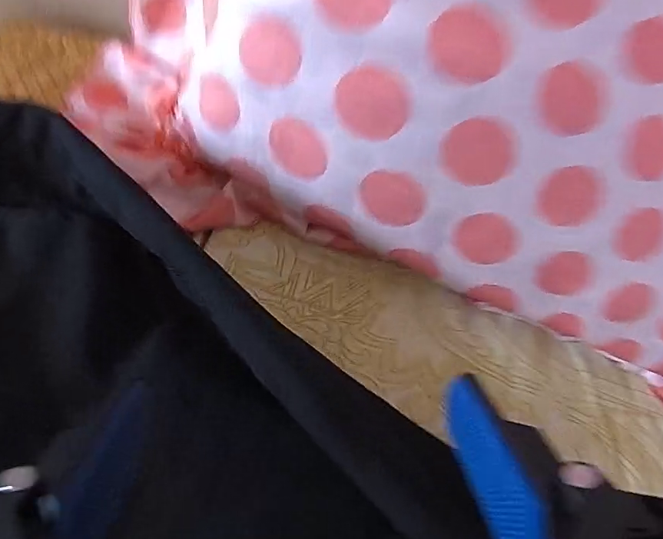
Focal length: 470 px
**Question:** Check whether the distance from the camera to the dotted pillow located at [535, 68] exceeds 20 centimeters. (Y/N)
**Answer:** N.

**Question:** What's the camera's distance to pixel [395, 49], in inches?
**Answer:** 6.2 inches from the camera.

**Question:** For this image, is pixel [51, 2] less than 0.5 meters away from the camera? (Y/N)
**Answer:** Y.

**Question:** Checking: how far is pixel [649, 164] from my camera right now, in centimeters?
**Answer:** About 16.4 centimeters from the camera.

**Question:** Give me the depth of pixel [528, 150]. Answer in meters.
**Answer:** 0.171 meters.

